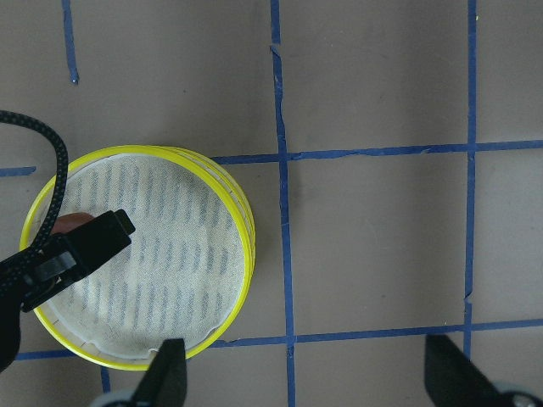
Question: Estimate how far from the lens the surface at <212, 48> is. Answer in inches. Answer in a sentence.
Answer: The surface at <212, 48> sits 18.4 inches from the camera.

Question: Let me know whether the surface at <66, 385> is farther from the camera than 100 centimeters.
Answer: no

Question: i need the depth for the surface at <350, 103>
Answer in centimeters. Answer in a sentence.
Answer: The estimated depth of the surface at <350, 103> from the camera is 48.0 centimeters.

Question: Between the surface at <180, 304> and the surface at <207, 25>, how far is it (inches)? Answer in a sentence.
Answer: As the crow flies, the surface at <207, 25> to the surface at <180, 304> is 12.6 inches.

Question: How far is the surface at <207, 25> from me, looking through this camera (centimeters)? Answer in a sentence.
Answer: The distance between the lens and the surface at <207, 25> is 46.3 centimeters.

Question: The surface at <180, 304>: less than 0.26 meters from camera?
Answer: no

